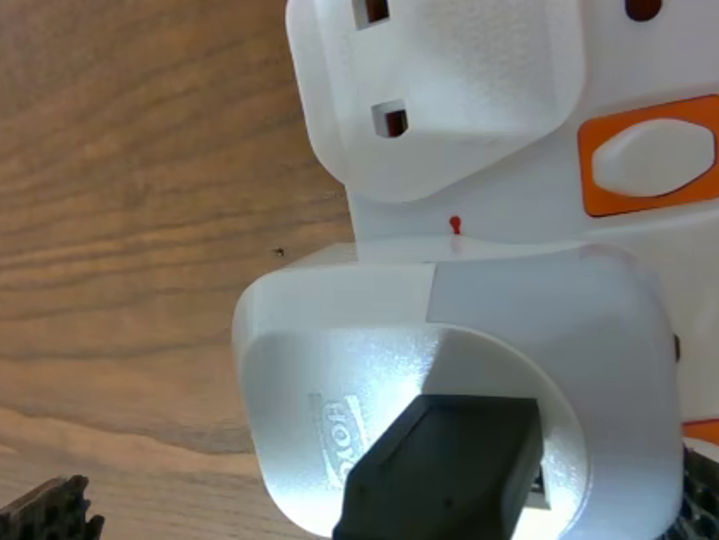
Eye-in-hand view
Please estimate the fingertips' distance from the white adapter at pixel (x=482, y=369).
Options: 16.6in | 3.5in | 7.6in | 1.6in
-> 1.6in
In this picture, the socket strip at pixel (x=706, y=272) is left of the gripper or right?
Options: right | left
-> right
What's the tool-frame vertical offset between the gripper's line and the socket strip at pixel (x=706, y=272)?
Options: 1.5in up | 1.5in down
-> 1.5in up
